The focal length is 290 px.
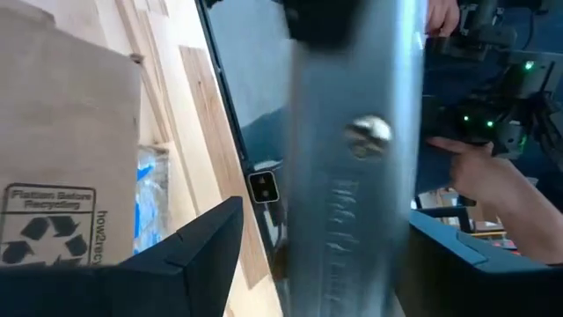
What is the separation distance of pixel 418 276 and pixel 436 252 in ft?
0.038

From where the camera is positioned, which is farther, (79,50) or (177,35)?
(177,35)

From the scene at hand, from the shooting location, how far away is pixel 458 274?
0.061m

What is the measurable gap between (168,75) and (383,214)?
341mm

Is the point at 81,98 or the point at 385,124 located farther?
the point at 81,98

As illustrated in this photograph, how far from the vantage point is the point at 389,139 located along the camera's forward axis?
0.199 feet

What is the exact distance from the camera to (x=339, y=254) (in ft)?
0.218

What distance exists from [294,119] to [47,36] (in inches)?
4.89

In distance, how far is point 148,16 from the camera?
33.4cm

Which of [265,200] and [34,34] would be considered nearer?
[34,34]

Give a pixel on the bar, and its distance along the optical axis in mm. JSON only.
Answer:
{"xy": [352, 158], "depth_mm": 62}

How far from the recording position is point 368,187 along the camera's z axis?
2.48 inches

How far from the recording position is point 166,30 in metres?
0.351

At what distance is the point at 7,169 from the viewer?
104 millimetres

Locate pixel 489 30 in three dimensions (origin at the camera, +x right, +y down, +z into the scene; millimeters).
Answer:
(373, -237, 511)

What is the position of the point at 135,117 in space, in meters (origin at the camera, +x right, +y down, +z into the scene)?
(-0.077, -0.023, 0.147)

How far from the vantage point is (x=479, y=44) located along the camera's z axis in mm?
528
